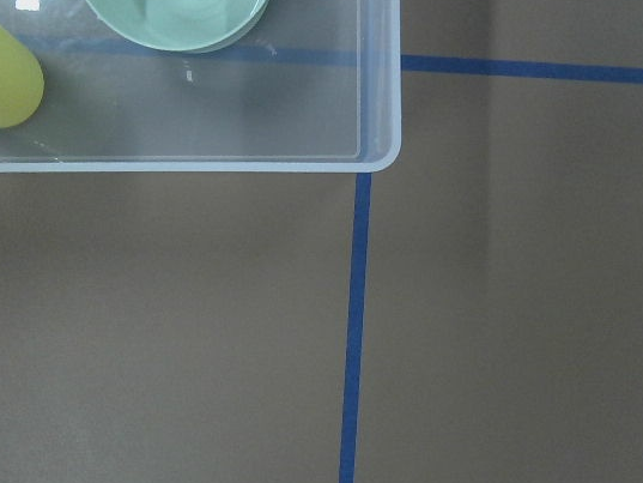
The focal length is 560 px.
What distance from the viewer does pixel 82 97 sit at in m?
0.366

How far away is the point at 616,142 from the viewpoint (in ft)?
1.177

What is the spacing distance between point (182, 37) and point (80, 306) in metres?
0.188

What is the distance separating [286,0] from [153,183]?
0.480ft

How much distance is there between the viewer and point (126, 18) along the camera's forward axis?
351mm

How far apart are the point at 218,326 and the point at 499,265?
0.624 ft

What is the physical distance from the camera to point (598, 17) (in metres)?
0.356

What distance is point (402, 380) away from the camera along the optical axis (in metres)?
0.370

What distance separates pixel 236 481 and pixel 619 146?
33.7 centimetres

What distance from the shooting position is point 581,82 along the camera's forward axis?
1.173ft

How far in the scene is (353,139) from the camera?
1.191ft

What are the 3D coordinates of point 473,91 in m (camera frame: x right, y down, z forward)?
(0.099, -0.097, 0.360)

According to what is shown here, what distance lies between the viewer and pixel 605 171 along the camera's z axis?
36.0 centimetres

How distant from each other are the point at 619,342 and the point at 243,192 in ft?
0.880

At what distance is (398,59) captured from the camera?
0.888 ft

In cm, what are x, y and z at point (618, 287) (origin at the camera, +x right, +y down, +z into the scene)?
(19.6, 3.0, 36.3)

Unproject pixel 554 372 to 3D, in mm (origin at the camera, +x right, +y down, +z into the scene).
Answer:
(156, 87, 367)

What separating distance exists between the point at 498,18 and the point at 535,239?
145mm
